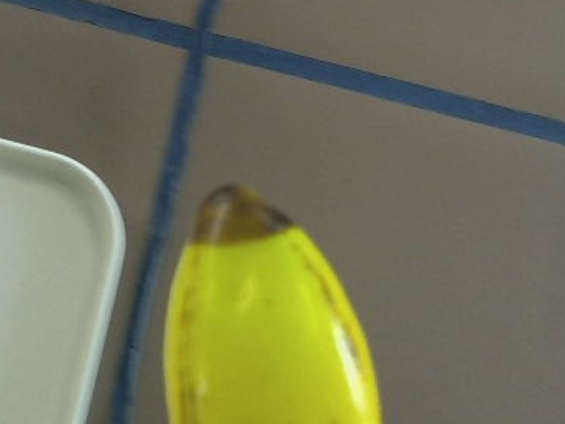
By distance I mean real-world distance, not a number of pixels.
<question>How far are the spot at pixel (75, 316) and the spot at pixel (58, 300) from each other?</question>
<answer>0.009 m</answer>
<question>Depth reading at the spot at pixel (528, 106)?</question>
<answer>0.321 m</answer>
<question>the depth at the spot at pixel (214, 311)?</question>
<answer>0.114 m</answer>
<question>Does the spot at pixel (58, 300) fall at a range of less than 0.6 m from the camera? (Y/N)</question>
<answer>Y</answer>
